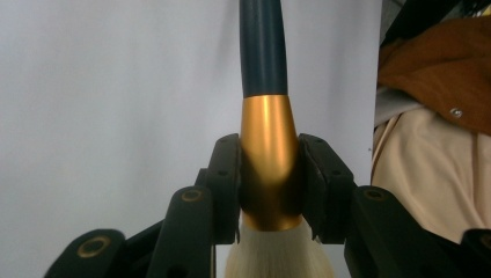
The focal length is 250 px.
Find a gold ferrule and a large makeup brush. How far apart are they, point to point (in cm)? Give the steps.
Gold ferrule: at (270, 188), depth ≈ 7.3 cm
Large makeup brush: at (277, 251), depth ≈ 7.2 cm
Gap across the image ≈ 1.8 cm
Depth gap = 7.3 − 7.2 = 0.1 cm
Total distance = √(gap across the image² + depth gap²) = √(1.8² + 0.1²) = 1.8 cm
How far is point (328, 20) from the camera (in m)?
0.223
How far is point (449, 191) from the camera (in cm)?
22.2
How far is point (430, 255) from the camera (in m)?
0.047
